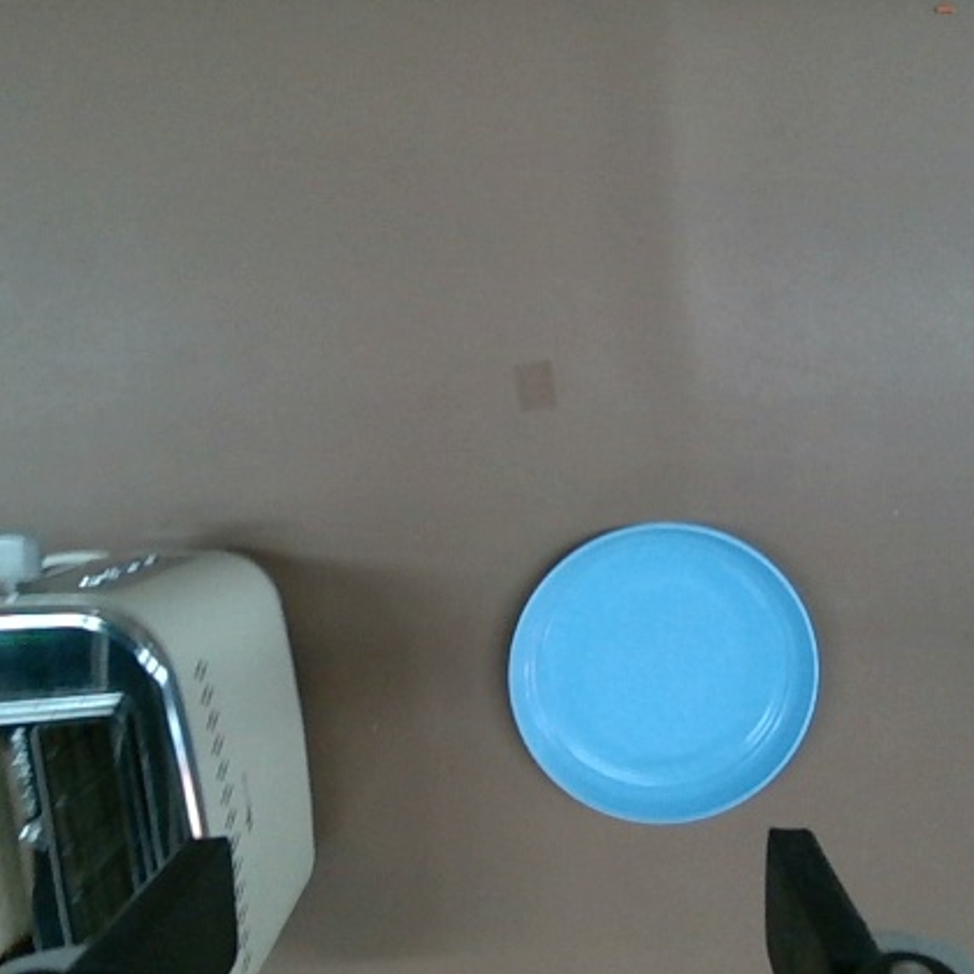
Q: would the blue plate at (x=662, y=648) be more than 0.3 meters across
Answer yes or no.
A: No.
Q: what is distance of the blue plate at (x=662, y=648) to the camera
A: Approx. 0.592 meters.
Q: Tell me the distance between the blue plate at (x=662, y=648) and the toaster at (x=131, y=676).
A: Approx. 0.320 meters.
Q: Can you tell how far the toaster at (x=131, y=676) is from the camera?
A: Approx. 0.412 meters.
